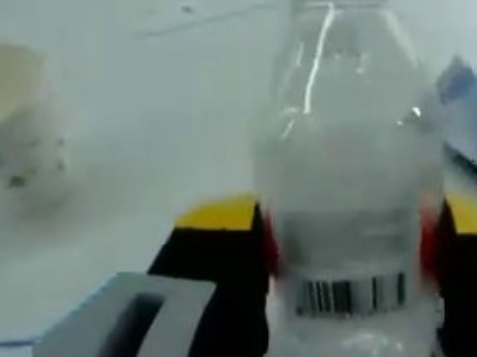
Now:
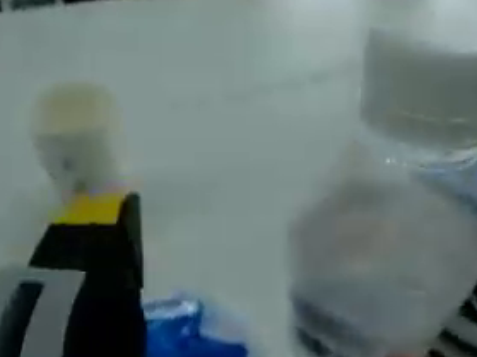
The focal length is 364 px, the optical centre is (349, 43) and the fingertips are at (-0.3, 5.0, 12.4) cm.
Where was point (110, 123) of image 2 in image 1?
[45, 92]
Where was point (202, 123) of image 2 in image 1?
[160, 63]
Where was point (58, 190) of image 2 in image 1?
out of view
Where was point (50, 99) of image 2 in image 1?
out of view
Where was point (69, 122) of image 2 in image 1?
out of view
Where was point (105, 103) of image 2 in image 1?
[39, 70]
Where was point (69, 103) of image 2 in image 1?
out of view
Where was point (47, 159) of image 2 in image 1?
out of view
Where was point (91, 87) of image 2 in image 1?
[23, 47]
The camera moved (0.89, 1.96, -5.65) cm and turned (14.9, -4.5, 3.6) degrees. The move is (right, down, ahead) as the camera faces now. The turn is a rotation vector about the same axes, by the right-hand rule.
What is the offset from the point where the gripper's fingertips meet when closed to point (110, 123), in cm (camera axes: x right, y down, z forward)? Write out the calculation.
In image 1: (45, 92)
Lens distortion: large, but it mostly cancels out here
Without the rotation = (45, 92) rotated by (-14.9, 4.5, -3.6) degrees = (77, 207)
Shift in y = 207 − 123 = 84 px
Pixels from centre = 207 − 43 = 164 px
Depth = (focal length × move down − pixels from centre × move ahead) ÷ shift = (364 × 1.96 − 164 × (-5.65)) ÷ 84 = (713.44 − (-926.6)) ÷ 84 = 1640.04 ÷ 84 = 19.5 cm
Right of the camera ≈ -15.5 cm
Down from the camera ≈ 5.2 cm
Offset = (right, down, depth) − fingertips = (-15.5, 5.2, 19.5) − (-0.3, 5.0, 12.4) = (-15.2, 0.2, 7.1) cm
If I closed now, would that point be between the fingertips? no
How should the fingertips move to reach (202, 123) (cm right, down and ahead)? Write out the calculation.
In image 1: (160, 63)
Lens distortion: too large to triangulate
Estimated depth ≈ 33.8 cm
Right of the camera ≈ -14.7 cm
Down from the camera ≈ 8.1 cm
Offset = (right, down, depth) − fingertips = (-14.7, 8.1, 33.8) − (-0.3, 5.0, 12.4) = (-14.4, 3.1, 21.4) cm
If I closed now, would that point be between the fingertips? no
